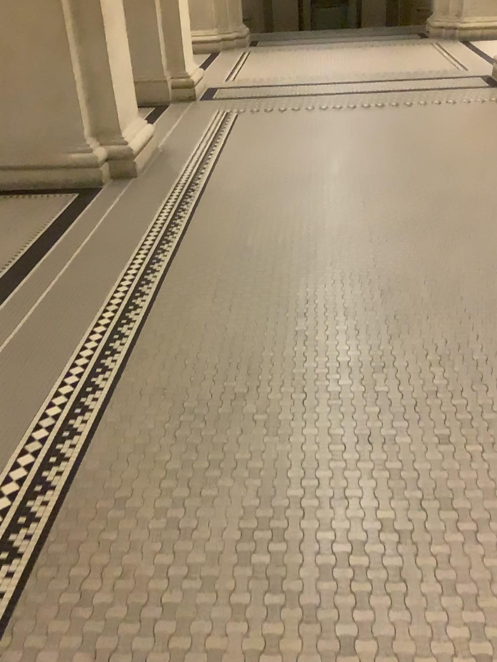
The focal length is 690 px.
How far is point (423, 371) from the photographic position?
2.39m

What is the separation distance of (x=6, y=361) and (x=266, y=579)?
1.46 m

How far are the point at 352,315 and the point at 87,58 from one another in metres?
2.68

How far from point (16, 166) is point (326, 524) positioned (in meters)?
3.68

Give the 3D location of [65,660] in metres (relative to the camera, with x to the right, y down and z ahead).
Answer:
(-0.39, 0.70, 1.47)

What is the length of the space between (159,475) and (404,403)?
815mm

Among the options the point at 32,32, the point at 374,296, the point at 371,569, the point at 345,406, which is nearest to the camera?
the point at 371,569

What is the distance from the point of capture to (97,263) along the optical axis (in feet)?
11.3

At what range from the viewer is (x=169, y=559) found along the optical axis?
1.70 m

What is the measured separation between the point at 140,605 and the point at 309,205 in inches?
112

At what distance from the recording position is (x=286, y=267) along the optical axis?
326 cm

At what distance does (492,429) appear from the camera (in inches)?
81.8

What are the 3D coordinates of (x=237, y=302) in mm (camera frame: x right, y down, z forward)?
(-45, -120, 2947)

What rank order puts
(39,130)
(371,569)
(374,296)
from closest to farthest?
(371,569) → (374,296) → (39,130)

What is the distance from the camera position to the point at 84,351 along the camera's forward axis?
8.69ft

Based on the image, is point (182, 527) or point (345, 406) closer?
point (182, 527)

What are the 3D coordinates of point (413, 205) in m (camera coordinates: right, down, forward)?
(0.94, -0.71, 3.92)

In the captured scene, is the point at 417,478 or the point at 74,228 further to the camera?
the point at 74,228

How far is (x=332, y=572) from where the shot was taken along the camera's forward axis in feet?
5.34

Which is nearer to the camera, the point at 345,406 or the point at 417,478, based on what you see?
the point at 417,478

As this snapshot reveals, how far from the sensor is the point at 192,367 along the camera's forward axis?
8.20 feet

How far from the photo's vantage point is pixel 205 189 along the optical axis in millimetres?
4401

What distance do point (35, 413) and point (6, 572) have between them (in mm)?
690
